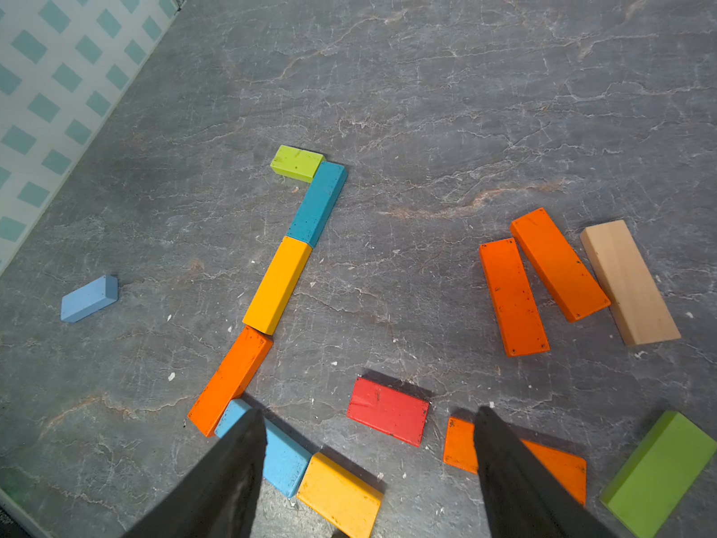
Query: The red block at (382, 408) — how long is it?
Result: approximately 2.4 in
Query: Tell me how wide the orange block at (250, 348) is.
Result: approximately 1.3 in
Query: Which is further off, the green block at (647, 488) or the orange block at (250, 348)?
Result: the orange block
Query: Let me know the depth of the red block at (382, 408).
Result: approximately 9.4 in
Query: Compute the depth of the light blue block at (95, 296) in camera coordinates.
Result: approximately 13.6 in
